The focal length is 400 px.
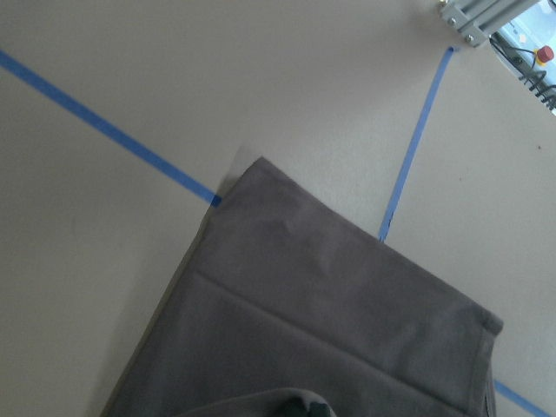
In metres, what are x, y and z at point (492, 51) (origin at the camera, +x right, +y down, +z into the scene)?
(0.294, -0.219, 0.555)

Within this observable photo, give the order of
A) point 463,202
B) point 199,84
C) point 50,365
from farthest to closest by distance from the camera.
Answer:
point 463,202, point 199,84, point 50,365

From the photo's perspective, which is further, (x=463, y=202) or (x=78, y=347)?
(x=463, y=202)

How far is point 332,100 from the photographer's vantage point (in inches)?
16.12

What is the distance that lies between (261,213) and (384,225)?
0.133 m

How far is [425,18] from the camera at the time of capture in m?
0.506

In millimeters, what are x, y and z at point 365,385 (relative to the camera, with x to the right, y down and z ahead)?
(75, 151, 350)

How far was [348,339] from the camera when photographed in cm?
35.4

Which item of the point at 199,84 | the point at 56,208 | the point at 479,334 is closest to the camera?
the point at 56,208

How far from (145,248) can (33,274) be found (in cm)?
7.2

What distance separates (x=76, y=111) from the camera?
29.9cm

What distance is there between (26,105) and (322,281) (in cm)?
26.7

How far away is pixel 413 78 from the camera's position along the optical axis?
0.472 metres

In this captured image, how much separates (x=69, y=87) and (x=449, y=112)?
1.339 feet

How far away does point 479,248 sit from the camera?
45.5 centimetres

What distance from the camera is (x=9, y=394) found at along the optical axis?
0.243 m

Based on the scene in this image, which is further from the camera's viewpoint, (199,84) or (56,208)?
(199,84)

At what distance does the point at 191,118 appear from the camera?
13.26 inches

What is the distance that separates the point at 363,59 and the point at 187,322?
330 mm

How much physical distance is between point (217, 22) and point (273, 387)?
321 mm

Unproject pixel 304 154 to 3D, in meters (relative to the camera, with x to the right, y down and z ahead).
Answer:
(0.024, -0.053, 0.379)

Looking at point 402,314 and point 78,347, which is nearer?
point 78,347

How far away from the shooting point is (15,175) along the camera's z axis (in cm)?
27.2
